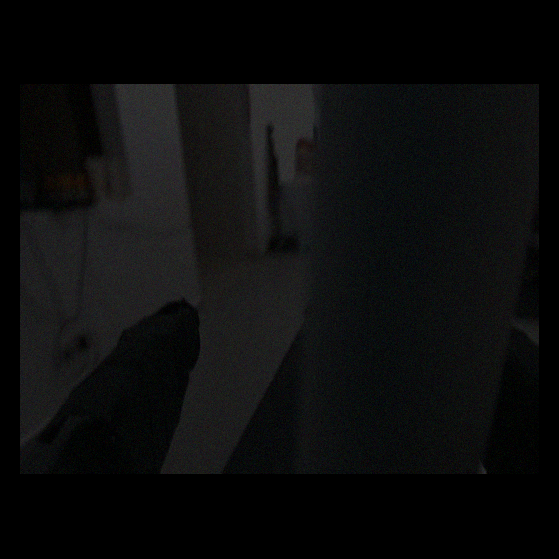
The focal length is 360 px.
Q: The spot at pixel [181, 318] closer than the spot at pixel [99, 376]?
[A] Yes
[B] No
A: [B] No
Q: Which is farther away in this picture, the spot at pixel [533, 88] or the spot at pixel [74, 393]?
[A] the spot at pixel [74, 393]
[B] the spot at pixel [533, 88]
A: [A] the spot at pixel [74, 393]
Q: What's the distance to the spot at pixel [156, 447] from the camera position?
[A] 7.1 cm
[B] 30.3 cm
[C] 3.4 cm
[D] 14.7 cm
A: [A] 7.1 cm
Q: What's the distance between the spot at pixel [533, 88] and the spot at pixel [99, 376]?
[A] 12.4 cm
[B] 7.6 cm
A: [B] 7.6 cm
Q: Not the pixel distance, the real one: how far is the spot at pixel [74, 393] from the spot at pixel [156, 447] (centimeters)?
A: 1.9 cm
